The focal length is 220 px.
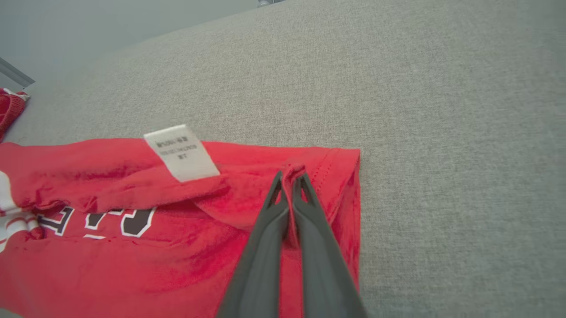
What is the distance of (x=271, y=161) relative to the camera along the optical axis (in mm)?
152

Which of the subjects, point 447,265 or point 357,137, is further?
point 357,137

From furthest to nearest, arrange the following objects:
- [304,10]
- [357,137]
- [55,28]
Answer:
[55,28], [304,10], [357,137]

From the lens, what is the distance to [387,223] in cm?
12.8

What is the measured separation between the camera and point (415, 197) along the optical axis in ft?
0.43

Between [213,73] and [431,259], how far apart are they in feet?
0.81

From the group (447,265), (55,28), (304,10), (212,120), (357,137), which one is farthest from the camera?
(55,28)

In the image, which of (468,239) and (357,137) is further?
(357,137)

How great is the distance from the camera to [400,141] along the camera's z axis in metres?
0.15

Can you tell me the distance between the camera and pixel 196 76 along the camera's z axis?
0.24 metres

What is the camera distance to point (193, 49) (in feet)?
0.92

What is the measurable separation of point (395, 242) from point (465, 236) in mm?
37

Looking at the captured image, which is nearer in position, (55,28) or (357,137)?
(357,137)

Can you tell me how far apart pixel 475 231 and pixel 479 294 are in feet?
0.10

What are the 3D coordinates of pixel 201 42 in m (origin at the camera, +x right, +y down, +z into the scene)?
(-0.107, -0.152, 0.284)

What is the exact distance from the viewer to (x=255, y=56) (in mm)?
232

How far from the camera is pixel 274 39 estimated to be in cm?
24.1

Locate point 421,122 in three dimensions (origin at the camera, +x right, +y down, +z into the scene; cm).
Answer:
(9.7, -2.5, 15.1)

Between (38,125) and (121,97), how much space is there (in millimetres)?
163

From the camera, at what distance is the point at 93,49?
2.114 feet

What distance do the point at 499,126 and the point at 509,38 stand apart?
0.10 metres

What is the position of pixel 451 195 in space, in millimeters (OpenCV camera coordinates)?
(99, 22, 126)

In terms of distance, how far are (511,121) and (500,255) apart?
8.8 cm
